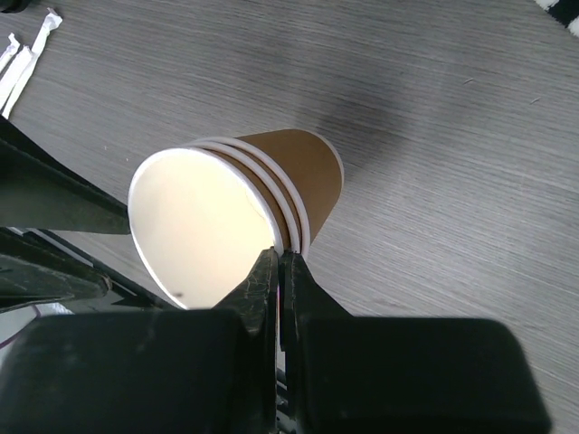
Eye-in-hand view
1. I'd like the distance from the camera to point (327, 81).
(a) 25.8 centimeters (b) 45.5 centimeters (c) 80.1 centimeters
(a) 25.8 centimeters
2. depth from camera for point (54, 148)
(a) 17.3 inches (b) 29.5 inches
(a) 17.3 inches
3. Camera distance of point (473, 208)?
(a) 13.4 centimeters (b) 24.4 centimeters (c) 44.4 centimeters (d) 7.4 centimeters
(b) 24.4 centimeters
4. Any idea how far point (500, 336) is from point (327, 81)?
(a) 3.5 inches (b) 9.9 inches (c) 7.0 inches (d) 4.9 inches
(b) 9.9 inches
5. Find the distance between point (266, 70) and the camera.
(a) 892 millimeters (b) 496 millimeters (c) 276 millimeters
(c) 276 millimeters
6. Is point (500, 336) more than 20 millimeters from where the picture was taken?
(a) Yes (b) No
(a) Yes
